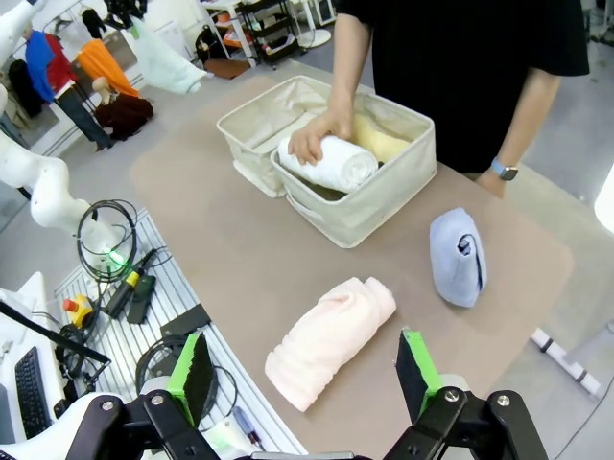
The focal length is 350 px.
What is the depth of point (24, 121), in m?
3.002
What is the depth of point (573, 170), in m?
1.630
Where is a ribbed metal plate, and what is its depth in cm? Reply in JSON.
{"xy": [122, 340], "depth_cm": 86.7}
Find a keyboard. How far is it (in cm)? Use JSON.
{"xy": [31, 392], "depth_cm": 72.2}
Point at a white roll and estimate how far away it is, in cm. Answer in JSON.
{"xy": [346, 165], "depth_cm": 59.7}
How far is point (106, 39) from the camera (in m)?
3.134
